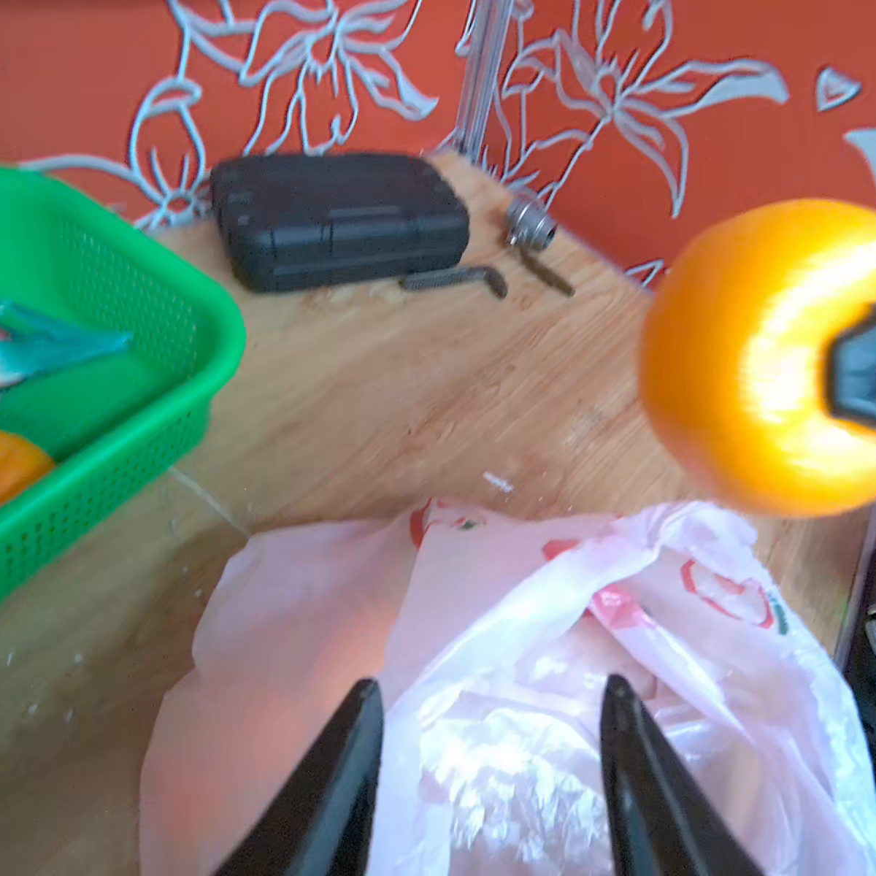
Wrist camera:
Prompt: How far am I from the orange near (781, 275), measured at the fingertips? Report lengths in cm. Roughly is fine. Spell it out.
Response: ten centimetres

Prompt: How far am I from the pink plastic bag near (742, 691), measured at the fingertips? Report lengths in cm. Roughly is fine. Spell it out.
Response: twenty-eight centimetres

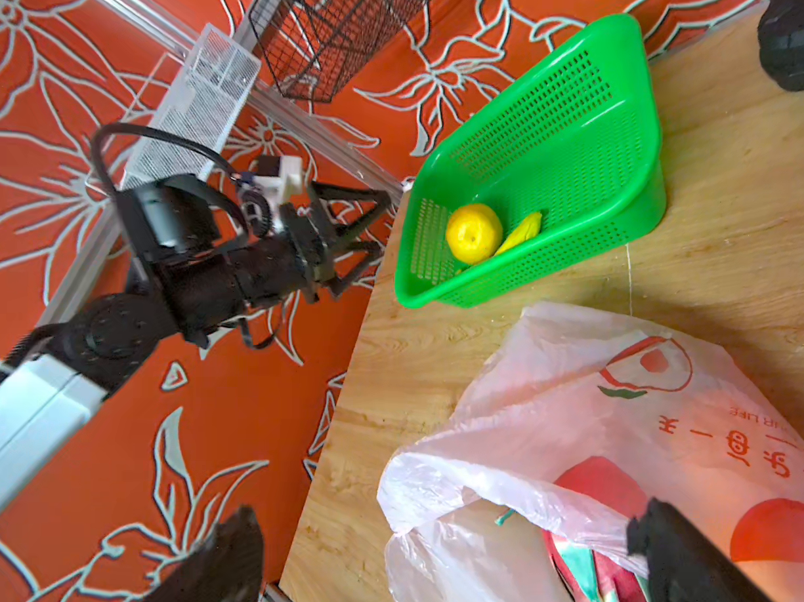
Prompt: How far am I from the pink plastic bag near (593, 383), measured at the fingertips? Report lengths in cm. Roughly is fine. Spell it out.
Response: twenty-three centimetres

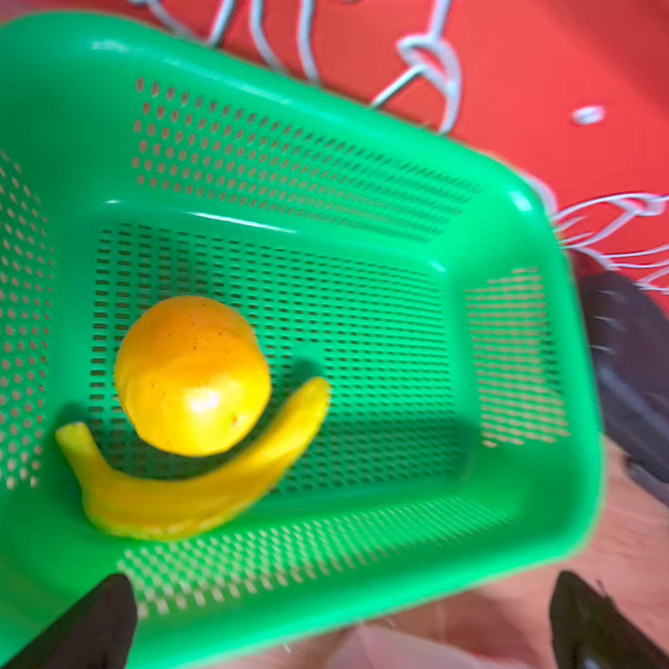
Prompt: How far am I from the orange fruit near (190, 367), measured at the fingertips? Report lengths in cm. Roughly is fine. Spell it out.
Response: thirteen centimetres

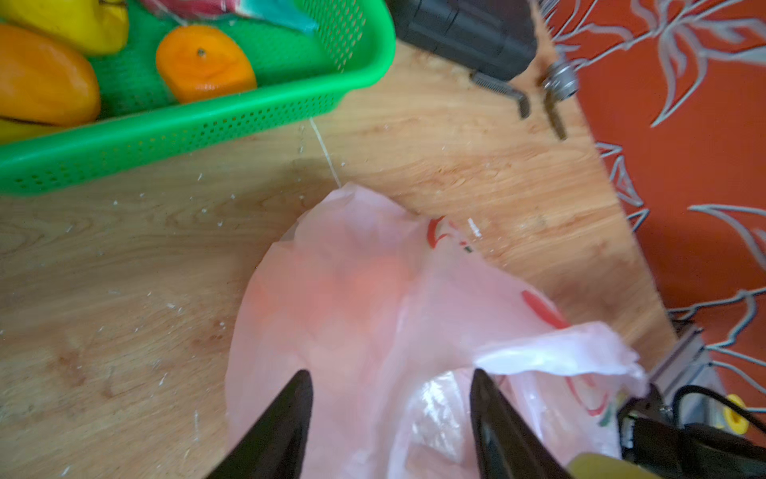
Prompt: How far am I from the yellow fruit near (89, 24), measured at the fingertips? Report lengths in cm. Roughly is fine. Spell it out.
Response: thirty-two centimetres

